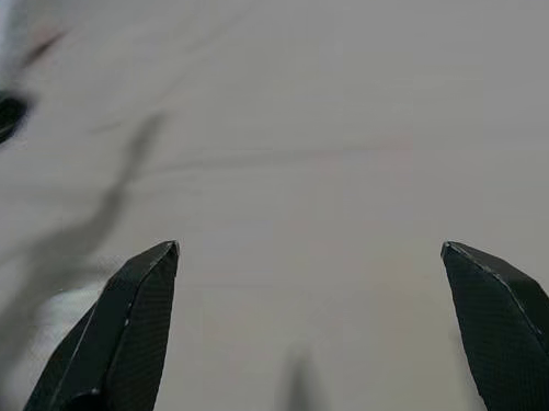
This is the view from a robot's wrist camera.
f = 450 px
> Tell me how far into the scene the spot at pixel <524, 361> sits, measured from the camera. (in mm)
~74 millimetres
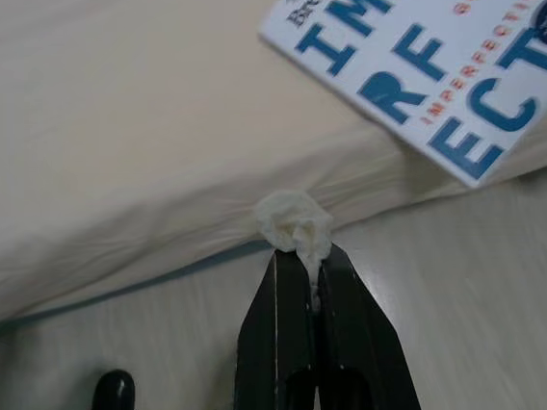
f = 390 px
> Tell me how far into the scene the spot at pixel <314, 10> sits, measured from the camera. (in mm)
~280 millimetres
